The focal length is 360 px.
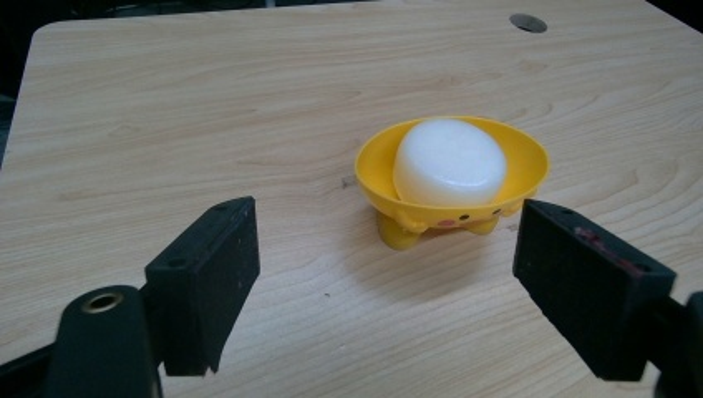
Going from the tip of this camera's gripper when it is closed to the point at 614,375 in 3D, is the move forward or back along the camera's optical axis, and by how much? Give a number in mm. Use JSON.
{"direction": "back", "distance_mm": 45}

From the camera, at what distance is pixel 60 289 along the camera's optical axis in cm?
20.3

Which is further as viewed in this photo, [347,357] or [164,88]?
[164,88]

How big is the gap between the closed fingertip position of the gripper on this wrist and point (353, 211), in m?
0.143

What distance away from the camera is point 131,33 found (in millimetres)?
359

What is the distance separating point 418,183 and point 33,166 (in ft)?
0.870

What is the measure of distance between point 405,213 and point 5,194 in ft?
0.851

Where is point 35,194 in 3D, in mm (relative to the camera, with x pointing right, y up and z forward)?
(-210, 3, 237)

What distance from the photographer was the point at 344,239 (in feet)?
0.795

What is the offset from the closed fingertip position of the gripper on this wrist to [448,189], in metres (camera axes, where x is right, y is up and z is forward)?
(0.044, 0.013, 0.086)

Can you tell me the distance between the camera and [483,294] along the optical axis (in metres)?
0.229

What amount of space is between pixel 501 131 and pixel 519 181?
0.127 ft

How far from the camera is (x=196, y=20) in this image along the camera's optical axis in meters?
0.386

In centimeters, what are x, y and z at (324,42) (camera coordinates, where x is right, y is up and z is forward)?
(-3.0, 16.9, 38.6)

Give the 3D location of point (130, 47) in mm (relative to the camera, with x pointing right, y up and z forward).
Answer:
(-214, 147, 345)

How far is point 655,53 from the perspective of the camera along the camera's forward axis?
45.4 centimetres

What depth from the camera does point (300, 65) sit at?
0.357 meters

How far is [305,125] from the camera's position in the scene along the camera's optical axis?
30.5 cm

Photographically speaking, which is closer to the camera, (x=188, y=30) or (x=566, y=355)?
(x=566, y=355)

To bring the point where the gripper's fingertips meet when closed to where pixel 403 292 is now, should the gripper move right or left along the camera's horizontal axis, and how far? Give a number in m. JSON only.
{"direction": "right", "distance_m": 0.023}

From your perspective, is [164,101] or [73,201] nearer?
[73,201]

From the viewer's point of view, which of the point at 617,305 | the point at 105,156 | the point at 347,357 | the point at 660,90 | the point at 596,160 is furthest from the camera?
the point at 660,90

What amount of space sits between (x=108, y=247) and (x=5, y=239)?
0.195ft

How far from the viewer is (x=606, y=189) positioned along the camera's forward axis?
11.65 inches

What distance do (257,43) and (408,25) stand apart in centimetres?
18.1

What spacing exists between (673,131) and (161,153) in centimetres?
47.3

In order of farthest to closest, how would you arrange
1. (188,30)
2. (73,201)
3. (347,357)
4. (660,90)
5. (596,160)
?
1. (660,90)
2. (188,30)
3. (596,160)
4. (73,201)
5. (347,357)
